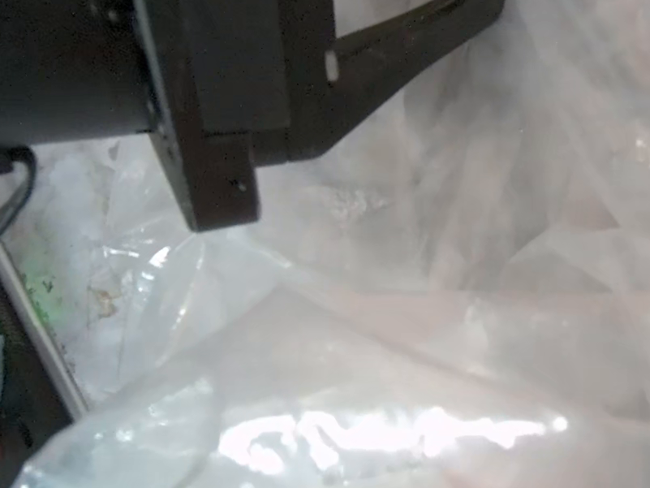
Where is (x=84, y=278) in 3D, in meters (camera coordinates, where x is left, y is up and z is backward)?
(0.103, -0.018, -0.297)

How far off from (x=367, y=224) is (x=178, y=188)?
7.1 cm

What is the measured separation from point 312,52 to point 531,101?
0.211ft

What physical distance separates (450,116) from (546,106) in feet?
0.098

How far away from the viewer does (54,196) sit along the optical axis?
31.9 centimetres

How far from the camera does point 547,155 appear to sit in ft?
0.482

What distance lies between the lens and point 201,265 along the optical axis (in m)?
0.248

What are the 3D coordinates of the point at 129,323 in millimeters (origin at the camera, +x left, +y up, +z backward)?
(80, -35, -272)

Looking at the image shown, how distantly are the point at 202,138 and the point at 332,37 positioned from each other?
0.034 m

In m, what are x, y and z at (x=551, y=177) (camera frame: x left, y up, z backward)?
(-0.062, 0.018, -0.146)

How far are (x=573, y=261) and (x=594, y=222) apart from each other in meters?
0.011

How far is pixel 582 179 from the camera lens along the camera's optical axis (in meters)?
0.140

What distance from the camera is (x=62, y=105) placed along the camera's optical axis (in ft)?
0.424

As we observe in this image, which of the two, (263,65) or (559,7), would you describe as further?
(559,7)

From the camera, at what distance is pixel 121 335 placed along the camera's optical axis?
0.275 m

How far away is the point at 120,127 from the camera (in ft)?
0.446

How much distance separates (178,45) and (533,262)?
94 mm

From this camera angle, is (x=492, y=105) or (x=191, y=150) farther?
(x=492, y=105)

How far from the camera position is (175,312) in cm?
25.4

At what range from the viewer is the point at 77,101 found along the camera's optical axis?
5.08 inches
